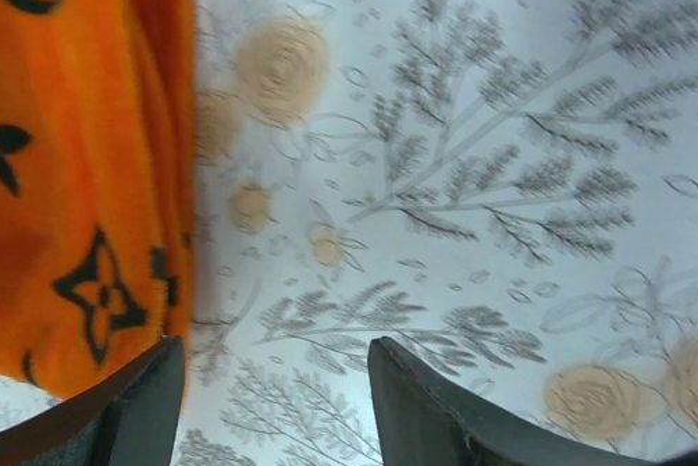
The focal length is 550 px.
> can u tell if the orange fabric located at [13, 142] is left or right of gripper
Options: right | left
left
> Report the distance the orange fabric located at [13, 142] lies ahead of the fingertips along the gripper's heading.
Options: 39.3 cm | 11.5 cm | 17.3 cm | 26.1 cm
11.5 cm
